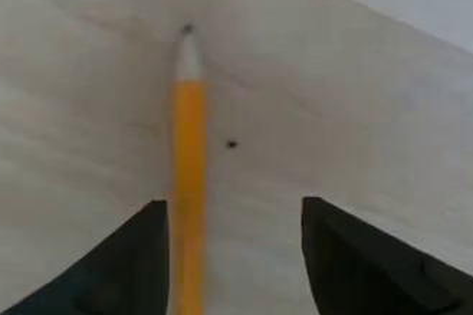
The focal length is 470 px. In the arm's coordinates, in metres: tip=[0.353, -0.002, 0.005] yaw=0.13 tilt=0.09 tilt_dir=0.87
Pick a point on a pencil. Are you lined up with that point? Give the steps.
Pencil: pixel (189, 197)
Spot straight below the gripper: (223, 191)
Error right in the image: about -0.009 m
Error up in the image: about -0.001 m
Image right, in the arm's axes = (cos(yaw), sin(yaw)) = (cos(0.13), sin(0.13)) = (0.992, 0.130)
Image up, in the arm's axes = (-sin(yaw), cos(yaw)) = (-0.130, 0.992)
Move = error right * image right + error up * image up = -0.009 * (0.992, 0.130) + (-0.001) * (-0.130, 0.992) = (-0.009, -0.002) m
Target = tip + move = (0.353, -0.002) + (-0.009, -0.002) = (0.344, -0.004) m
Distance to move = sqrt((-0.009)^2 + (-0.002)^2) = 0.009 m
Lined up (within 0.02 m)? 0.009 < 0.02, so yes
